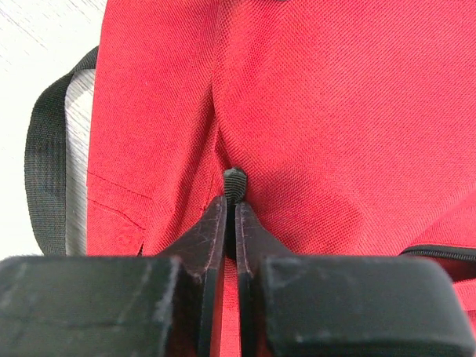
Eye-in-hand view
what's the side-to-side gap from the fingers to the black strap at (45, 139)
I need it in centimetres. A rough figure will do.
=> left by 13 cm
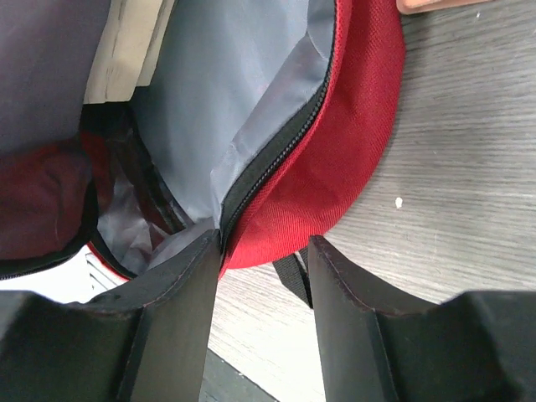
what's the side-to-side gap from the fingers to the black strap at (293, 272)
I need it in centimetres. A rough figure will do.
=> right by 2 cm
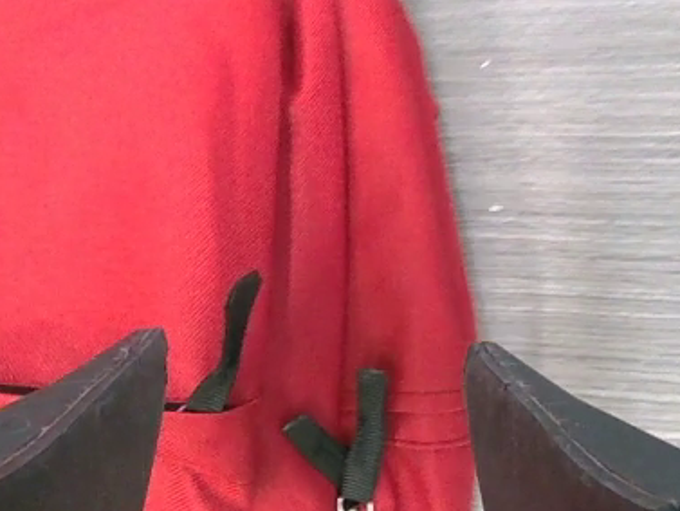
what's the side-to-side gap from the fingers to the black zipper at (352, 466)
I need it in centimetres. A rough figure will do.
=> right by 1 cm
